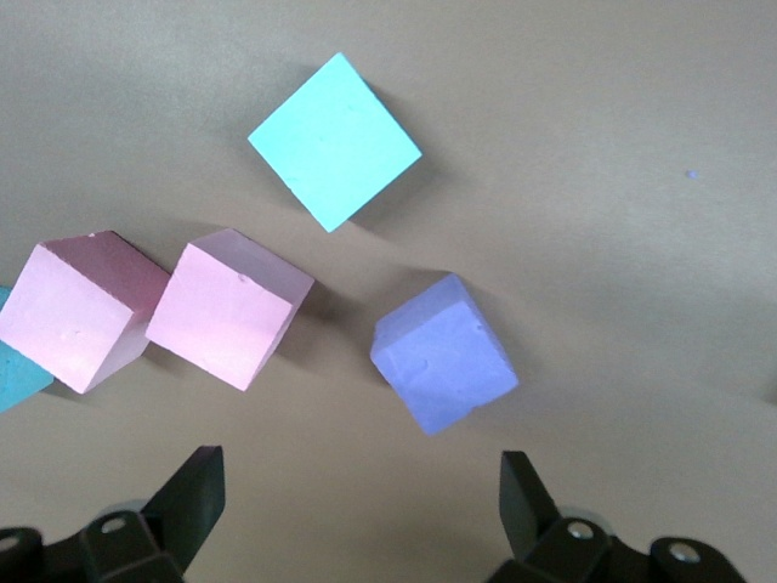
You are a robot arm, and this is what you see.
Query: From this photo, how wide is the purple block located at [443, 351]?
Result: 6.2 cm or so.
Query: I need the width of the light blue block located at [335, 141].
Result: 6.0 cm, roughly.
